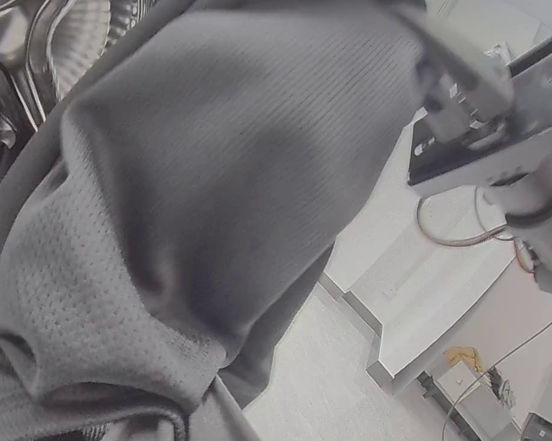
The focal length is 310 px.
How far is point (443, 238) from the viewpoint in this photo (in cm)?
251.4

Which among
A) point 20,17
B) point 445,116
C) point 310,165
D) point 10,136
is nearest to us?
point 310,165

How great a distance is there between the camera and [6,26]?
26.6cm

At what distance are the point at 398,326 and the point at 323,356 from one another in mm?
920

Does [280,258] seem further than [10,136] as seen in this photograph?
No

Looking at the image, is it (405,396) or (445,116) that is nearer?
(445,116)

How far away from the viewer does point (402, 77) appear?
0.091 m

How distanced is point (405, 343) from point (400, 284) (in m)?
0.880

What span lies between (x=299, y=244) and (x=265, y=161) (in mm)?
26

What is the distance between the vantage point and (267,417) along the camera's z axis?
834 millimetres

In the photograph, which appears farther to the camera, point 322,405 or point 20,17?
point 322,405

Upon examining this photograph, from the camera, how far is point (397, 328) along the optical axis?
6.953 ft

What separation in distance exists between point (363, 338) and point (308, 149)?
239.3 centimetres

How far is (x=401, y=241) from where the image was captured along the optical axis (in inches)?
100.89

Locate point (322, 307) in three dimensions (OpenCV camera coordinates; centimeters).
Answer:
(31.3, 56.3, 206.8)

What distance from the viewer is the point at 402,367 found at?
5.695 ft

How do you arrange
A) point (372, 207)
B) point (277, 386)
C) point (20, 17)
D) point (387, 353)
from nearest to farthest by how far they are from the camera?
1. point (20, 17)
2. point (277, 386)
3. point (387, 353)
4. point (372, 207)

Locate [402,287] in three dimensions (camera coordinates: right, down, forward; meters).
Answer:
(1.050, 0.537, 2.576)

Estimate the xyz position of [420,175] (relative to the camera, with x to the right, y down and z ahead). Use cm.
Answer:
(7.9, -2.3, 16.9)

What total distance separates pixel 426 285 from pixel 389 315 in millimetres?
376

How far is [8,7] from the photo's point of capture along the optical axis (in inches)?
9.88

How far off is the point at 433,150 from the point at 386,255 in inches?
101.73

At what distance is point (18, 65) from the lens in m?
0.318
